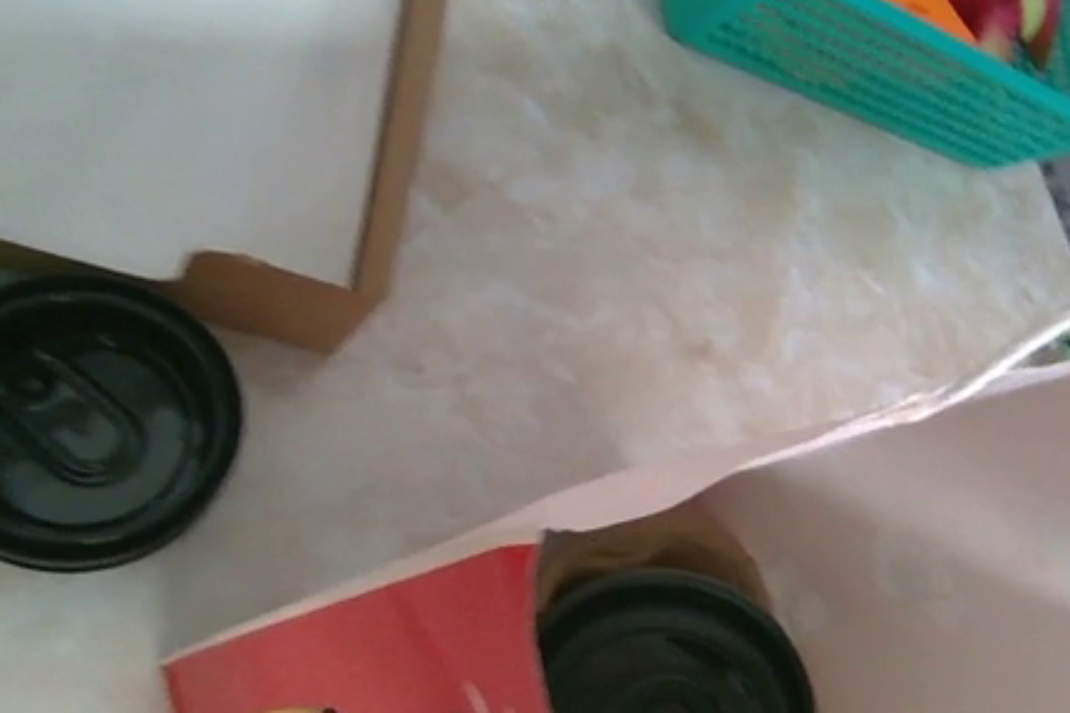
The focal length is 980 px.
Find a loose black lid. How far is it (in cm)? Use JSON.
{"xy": [70, 421], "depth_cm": 29.8}
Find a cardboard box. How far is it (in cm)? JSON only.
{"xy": [391, 85], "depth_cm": 40.7}
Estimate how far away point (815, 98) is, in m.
0.583
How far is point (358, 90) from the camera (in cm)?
39.9
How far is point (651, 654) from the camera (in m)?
0.273
